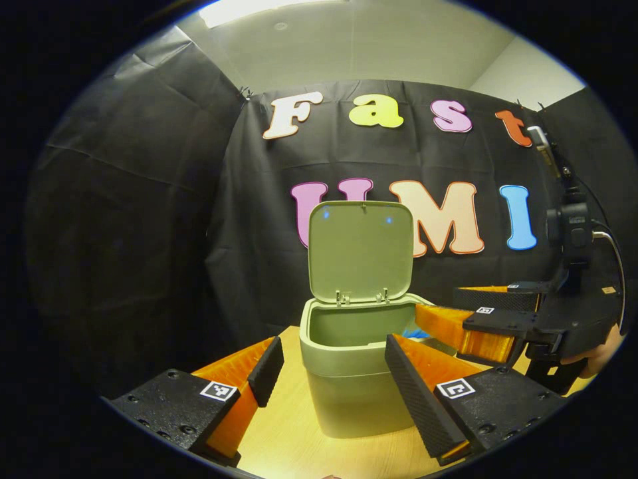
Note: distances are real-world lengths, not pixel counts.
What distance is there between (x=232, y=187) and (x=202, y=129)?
0.319 metres

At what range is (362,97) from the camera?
0.727m

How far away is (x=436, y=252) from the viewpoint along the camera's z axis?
0.628 meters

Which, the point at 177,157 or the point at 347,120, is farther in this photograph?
the point at 347,120

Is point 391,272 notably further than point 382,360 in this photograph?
Yes

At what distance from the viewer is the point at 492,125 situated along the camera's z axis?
57.6 cm

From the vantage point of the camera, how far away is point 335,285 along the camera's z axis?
35.9 cm

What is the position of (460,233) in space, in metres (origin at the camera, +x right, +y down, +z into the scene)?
(0.481, -0.024, 0.608)

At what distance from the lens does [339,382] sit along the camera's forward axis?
0.176 m

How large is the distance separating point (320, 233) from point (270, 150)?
2.101 ft

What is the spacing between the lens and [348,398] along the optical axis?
18.2cm

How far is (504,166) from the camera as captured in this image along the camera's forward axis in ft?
1.854

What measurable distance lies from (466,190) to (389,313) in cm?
59.3

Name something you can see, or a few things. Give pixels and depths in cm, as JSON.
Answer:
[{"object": "green bin", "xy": [345, 392], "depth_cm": 18.0}]

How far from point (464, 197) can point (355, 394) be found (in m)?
0.742

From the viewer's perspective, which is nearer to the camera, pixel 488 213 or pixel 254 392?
pixel 254 392

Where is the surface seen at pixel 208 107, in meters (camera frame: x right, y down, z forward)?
(-0.469, -0.613, 0.621)

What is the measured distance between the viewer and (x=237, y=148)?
82.1cm
